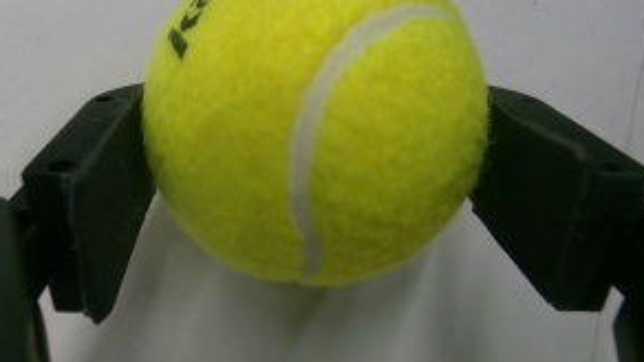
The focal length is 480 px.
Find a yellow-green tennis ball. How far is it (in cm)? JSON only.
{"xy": [314, 87], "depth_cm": 6.9}
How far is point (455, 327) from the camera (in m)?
0.117
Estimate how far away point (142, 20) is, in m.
0.144
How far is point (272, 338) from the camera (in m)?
0.108
